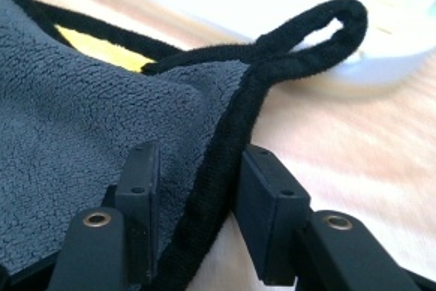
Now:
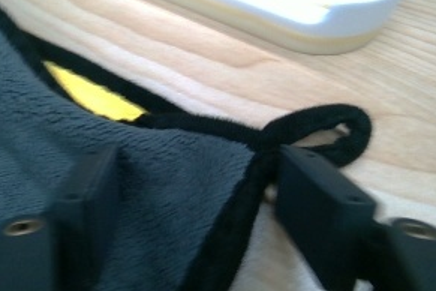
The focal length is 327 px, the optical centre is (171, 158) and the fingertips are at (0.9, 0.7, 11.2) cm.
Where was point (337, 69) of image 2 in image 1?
[364, 117]
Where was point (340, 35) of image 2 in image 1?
[370, 83]
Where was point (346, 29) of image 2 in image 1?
[377, 78]
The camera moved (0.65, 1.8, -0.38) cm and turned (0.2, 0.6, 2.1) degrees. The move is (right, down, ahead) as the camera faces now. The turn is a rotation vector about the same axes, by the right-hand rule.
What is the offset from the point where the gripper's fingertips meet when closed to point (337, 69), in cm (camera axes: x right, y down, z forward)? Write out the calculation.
Match in image 1: (364, 117)
Lens distortion: small
With the camera's turn undone = (364, 117) rotated by (-0.2, -0.6, -2.1) degrees = (358, 111)
Disparity in y = 111 - 69 = 42 px
Pixels from centre = 111 - 158 = -47 px
Depth = (focal length × move down - pixels from centre × move ahead) / disparity = (327 × 1.8 - (-47) × (-0.38)) / 42 = (588.6 - 17.86) / 42 = 570.74 / 42 = 13.6 cm
Right of the camera = (x - centre x) × depth / focal length = (337 - 171) × 13.6 / 327 = 6.9 cm
Down from the camera = (y - centre y) × depth / focal length = (69 - 158) × 13.6 / 327 = -3.7 cm
Offset = (right, down, depth) - fingertips = (6.9, -3.7, 13.6) - (0.9, 0.7, 11.2) = (6.0, -4.4, 2.4) cm
Between the fingers? no
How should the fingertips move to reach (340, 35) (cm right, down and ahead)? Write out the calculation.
Match in image 1: (370, 83)
Lens distortion: small
With the camera's turn undone = (370, 83) rotated by (-0.2, -0.6, -2.1) degrees = (362, 78)
Disparity in y = 78 - 35 = 43 px
Pixels from centre = 78 - 158 = -80 px
Depth = (focal length × move down - pixels from centre × move ahead) / disparity = (327 × 1.8 - (-80) × (-0.38)) / 43 = (588.6 - 30.4) / 43 = 558.2 / 43 = 13.0 cm
Right of the camera = (x - centre x) × depth / focal length = (340 - 171) × 13.0 / 327 = 6.7 cm
Down from the camera = (y - centre y) × depth / focal length = (35 - 158) × 13.0 / 327 = -4.9 cm
Offset = (right, down, depth) - fingertips = (6.7, -4.9, 13.0) - (0.9, 0.7, 11.2) = (5.8, -5.6, 1.8) cm
Between the fingers? no
